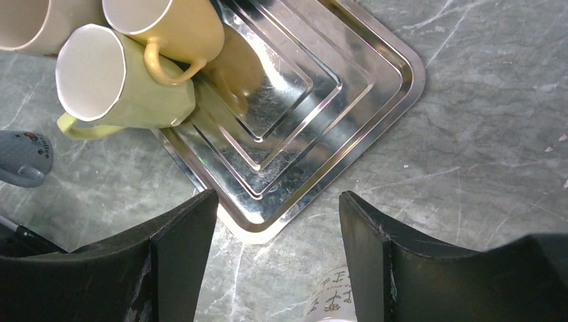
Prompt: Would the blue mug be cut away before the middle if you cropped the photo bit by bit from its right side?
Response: No.

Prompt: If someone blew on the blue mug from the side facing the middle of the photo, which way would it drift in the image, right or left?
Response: Left.

